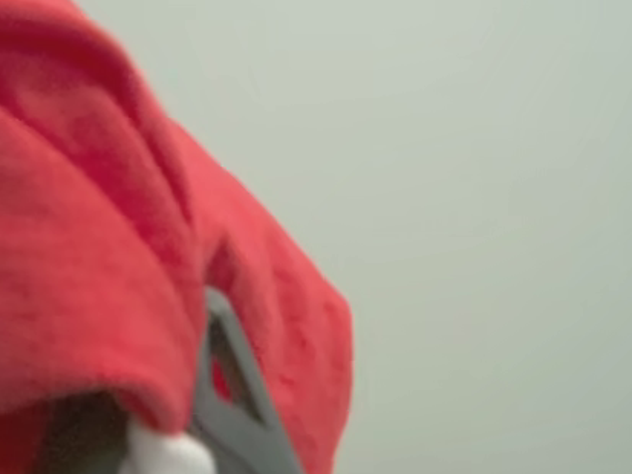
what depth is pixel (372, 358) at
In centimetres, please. 72.8 cm.
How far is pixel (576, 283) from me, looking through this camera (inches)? 33.6 in.
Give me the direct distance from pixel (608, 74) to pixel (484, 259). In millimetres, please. 224 mm.
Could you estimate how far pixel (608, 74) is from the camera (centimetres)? 81.4 cm.
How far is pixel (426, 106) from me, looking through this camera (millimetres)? 709 mm.
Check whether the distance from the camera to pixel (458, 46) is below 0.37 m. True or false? False.
